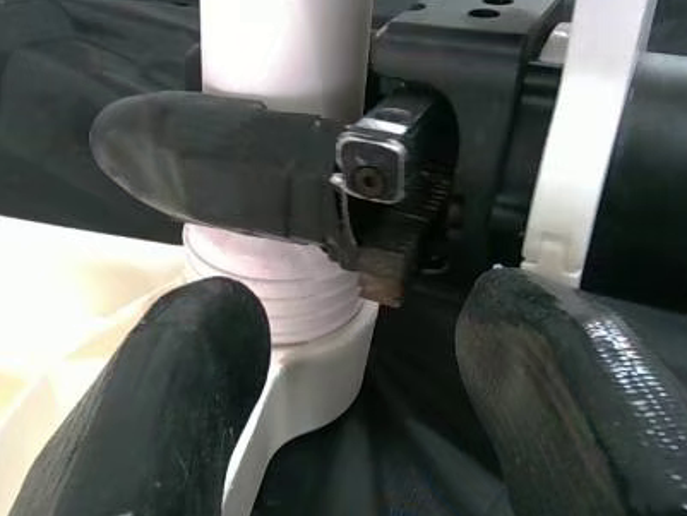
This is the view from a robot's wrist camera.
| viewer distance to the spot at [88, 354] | 16.5 cm. |
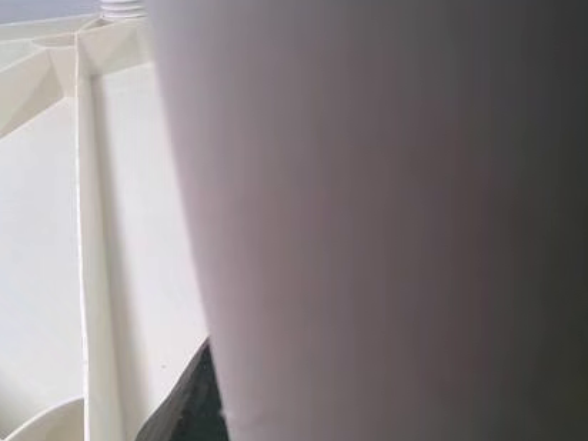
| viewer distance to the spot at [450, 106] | 4.4 cm. |
